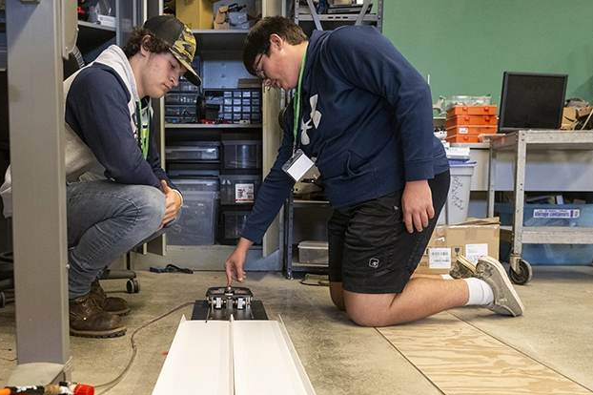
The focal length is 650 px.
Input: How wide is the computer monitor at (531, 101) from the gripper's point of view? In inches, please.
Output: 14.0 inches.
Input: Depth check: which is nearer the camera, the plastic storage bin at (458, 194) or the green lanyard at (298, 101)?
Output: The green lanyard.
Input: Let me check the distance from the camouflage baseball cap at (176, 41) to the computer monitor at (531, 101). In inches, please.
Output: 79.9 inches.
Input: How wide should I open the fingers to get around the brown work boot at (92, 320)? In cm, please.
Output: 9.9 centimetres.
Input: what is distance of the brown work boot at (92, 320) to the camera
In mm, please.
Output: 1905 millimetres.
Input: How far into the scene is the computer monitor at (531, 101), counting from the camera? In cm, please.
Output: 318.2 centimetres.
